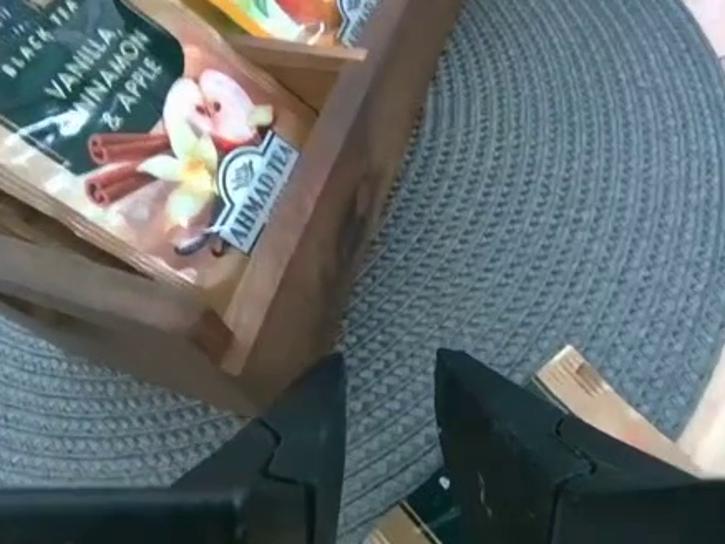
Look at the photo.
Which sits closer to the camera, pixel column 656, row 473 or pixel column 705, row 413, in this frame?
Pixel column 656, row 473 is closer to the camera.
how far away is pixel column 422, row 267 from the camera in this shot
Roughly is fine.
Its depth is about 16 centimeters.
i need the depth for pixel column 588, row 184
Roughly is fine.
Close to 16 centimeters.
Which lies at the greater depth: pixel column 569, row 83 or pixel column 184, row 121?
Pixel column 569, row 83 is the more distant one.
How far back from the lens is pixel column 430, row 98? Roughly is fine.
I'd say 19 centimeters.
Now find how far pixel column 569, row 83 is from pixel column 430, row 98. Roughly is fine.
About 5 centimeters.
how far away is pixel column 705, row 413 from pixel column 588, row 184
Roughly is fine.
That's roughly 7 centimeters.
What is the Euclidean distance between pixel column 656, row 473 and pixel column 184, row 121? Roughly is fine.
Around 11 centimeters.
